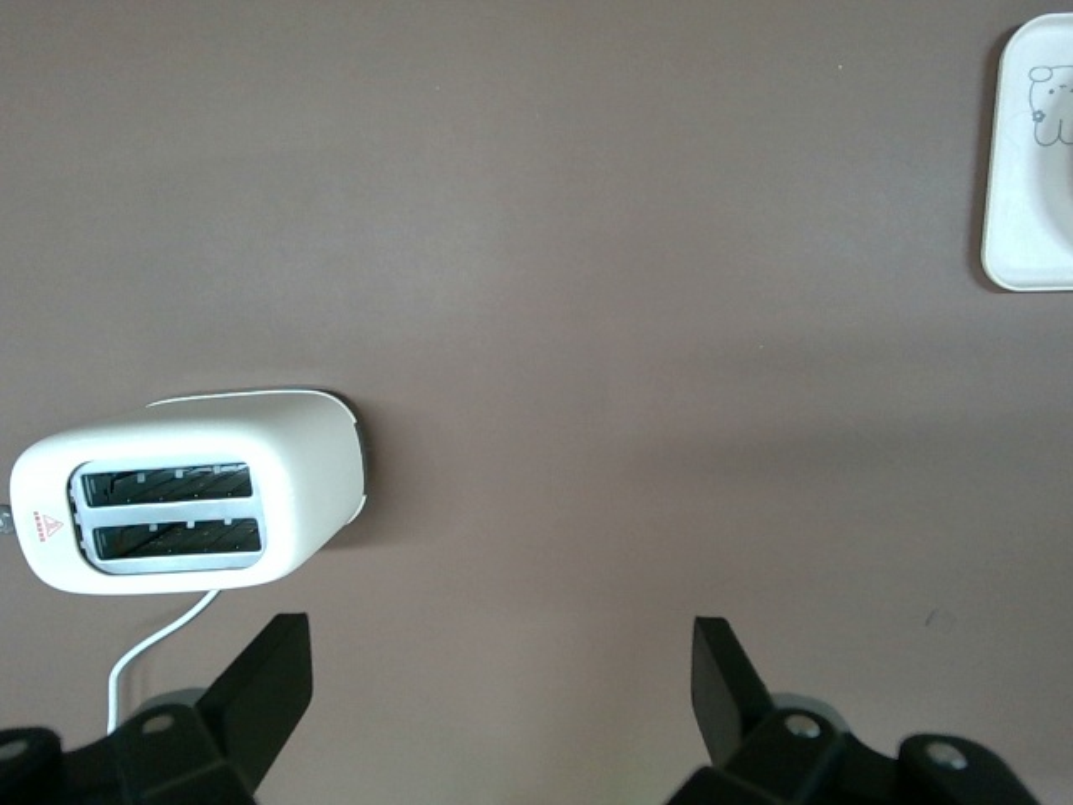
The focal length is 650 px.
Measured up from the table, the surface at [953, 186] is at 0.0in.
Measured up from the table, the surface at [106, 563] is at 6.1in.
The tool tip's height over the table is 17.4in.
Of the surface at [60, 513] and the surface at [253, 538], the surface at [253, 538] is lower.
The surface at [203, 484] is 4.9in above the table.
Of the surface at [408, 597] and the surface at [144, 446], the surface at [408, 597] is lower.
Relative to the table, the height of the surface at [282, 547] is 6.1in.
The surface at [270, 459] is 5.9in above the table.
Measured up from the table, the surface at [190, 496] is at 5.3in.
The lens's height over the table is 23.4in.
